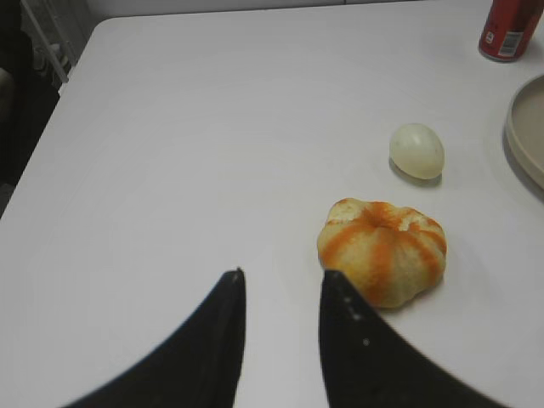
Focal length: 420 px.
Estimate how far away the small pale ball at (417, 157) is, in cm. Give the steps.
True size: about 5.1 cm
Opposite edges: (417, 123), (417, 180)
Size in the image = 180 - 123 = 57 px
Distance = focal length * true size / size in the image = 420 * 5.1 / 57 = 37.6 cm
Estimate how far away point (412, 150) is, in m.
0.371
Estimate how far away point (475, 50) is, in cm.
51.7
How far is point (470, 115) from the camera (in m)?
0.448
